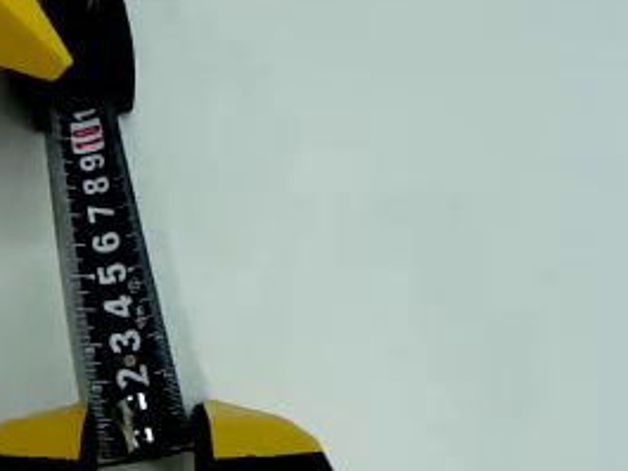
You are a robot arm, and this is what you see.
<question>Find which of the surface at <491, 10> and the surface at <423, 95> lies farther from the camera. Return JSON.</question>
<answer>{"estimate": "surface at <491, 10>"}</answer>
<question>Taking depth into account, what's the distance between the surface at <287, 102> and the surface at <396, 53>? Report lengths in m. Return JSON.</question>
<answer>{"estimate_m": 0.059}</answer>
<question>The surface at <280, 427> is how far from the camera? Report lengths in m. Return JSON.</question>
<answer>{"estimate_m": 0.099}</answer>
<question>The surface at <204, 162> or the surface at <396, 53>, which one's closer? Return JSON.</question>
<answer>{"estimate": "surface at <204, 162>"}</answer>
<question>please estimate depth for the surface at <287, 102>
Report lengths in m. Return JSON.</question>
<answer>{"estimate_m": 0.183}</answer>
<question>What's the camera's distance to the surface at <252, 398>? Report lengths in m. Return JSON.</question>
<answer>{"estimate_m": 0.135}</answer>
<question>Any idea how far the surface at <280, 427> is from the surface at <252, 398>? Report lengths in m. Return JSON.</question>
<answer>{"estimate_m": 0.038}</answer>
